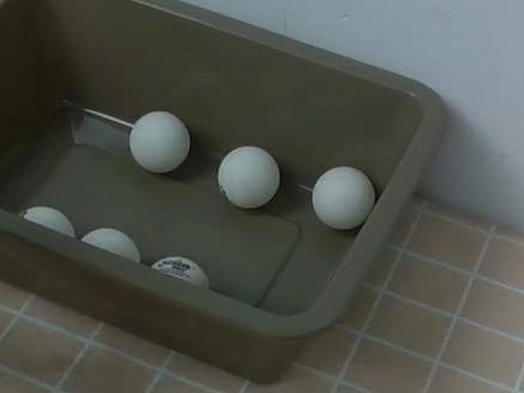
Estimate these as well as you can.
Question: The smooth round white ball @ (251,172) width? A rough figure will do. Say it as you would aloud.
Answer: four centimetres

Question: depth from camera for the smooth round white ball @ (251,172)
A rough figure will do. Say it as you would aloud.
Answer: seventy centimetres

